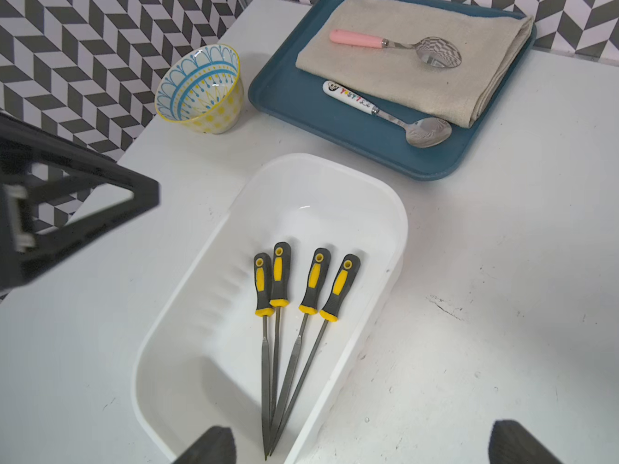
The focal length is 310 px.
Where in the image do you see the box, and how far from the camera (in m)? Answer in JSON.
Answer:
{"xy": [398, 218], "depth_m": 0.241}

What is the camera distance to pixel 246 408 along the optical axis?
0.275 m

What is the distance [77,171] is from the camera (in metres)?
0.178

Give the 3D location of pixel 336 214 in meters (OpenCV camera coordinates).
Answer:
(0.029, -0.015, 0.312)

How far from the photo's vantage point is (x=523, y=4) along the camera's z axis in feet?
1.066

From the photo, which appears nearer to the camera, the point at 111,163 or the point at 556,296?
the point at 111,163

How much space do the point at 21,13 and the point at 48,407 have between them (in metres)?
0.456

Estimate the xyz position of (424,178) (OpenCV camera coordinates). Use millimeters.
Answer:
(114, -49, 300)

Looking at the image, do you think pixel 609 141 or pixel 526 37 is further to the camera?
pixel 526 37

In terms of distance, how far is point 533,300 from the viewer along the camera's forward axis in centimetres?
23.8

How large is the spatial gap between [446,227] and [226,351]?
0.793 ft

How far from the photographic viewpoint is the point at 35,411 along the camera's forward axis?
37.4 cm

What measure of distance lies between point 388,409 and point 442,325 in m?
0.079

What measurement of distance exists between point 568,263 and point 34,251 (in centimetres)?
35.9

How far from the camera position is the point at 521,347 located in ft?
0.745

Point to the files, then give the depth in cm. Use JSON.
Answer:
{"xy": [311, 283], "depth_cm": 29.6}

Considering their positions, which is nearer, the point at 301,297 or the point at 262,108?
the point at 301,297

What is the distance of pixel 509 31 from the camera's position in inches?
12.66

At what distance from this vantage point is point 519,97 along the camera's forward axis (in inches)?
12.46
